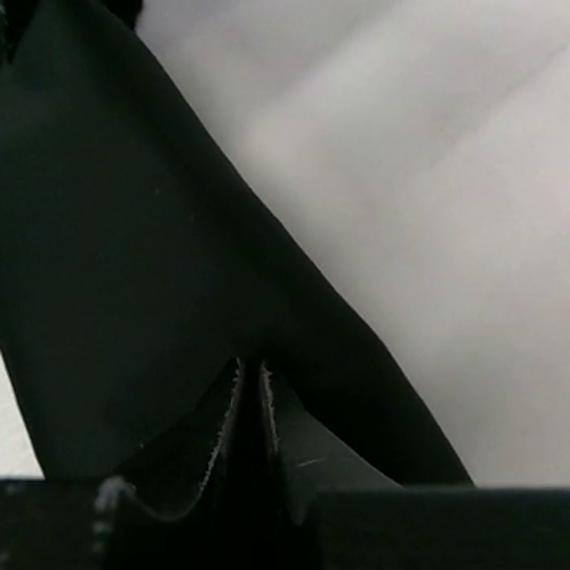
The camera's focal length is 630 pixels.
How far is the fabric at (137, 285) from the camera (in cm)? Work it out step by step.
True size ≈ 8.7 cm
Edge pixels: (12, 386), (252, 194)
Size in pixels = √((252 − 12)² + (386 − 194)²) = 307 px
Distance = focal length × true size ÷ size in pixels = 630 × 8.7 ÷ 307 = 17.9 cm
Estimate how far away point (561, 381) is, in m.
0.17
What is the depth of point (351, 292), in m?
0.19
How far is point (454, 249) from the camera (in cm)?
18.8
